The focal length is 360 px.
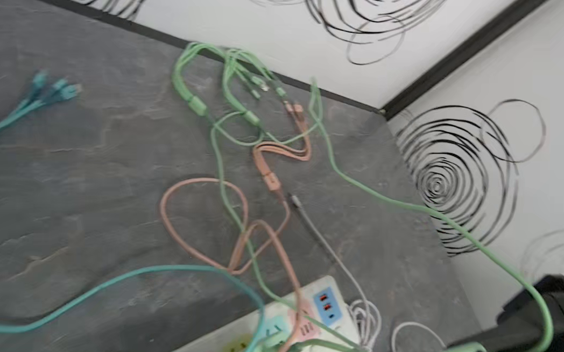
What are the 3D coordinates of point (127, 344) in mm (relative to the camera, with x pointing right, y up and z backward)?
(-120, -123, -298)

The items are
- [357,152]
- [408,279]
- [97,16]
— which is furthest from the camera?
[357,152]

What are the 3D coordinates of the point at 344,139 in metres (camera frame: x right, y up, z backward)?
(0.119, 0.065, -0.674)

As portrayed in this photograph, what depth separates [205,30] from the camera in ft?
1.801

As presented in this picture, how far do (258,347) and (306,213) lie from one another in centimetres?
23.6

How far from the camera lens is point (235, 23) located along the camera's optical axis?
0.553m

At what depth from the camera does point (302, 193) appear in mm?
520

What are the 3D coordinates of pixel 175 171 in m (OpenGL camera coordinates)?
(-0.114, 0.005, -0.401)

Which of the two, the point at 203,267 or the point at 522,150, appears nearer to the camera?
the point at 203,267

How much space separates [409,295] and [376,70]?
0.437 metres

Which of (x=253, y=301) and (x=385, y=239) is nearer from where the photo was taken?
(x=253, y=301)

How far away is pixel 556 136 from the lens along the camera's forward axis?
0.650m

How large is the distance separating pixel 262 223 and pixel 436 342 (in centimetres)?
34.7

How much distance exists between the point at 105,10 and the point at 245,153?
0.818 feet

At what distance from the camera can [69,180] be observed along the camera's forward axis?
12.90 inches

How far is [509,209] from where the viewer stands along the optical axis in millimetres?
705

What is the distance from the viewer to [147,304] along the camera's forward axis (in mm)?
321

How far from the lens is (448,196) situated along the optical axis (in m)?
0.797

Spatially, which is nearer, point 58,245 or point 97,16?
point 58,245

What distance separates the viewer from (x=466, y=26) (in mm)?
720

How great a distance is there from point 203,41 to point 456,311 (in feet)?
2.019

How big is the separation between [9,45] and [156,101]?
13.8 centimetres

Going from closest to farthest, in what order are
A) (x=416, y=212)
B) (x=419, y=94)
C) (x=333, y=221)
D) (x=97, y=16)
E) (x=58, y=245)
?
(x=58, y=245) < (x=97, y=16) < (x=333, y=221) < (x=416, y=212) < (x=419, y=94)
